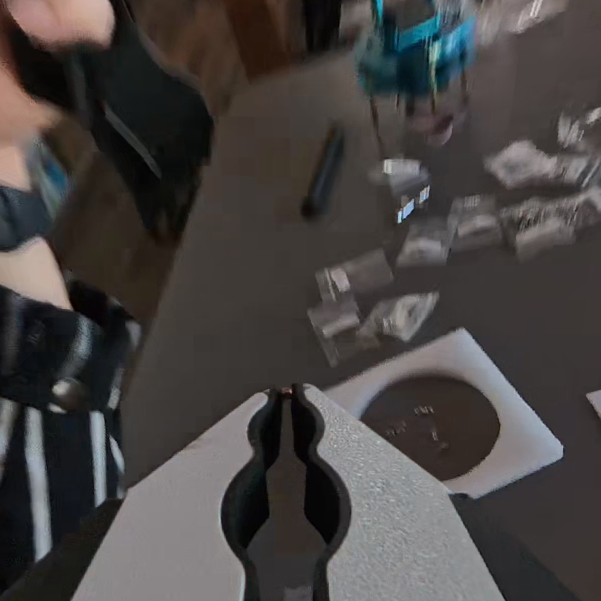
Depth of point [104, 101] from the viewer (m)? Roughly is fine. 1.94 m
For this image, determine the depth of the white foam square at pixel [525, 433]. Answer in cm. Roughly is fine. 30 cm
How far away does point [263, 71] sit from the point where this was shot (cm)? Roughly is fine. 402 cm
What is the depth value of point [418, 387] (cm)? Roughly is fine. 37 cm
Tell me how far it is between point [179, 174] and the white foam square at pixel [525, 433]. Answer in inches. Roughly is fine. 75 in
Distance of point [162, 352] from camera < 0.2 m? no
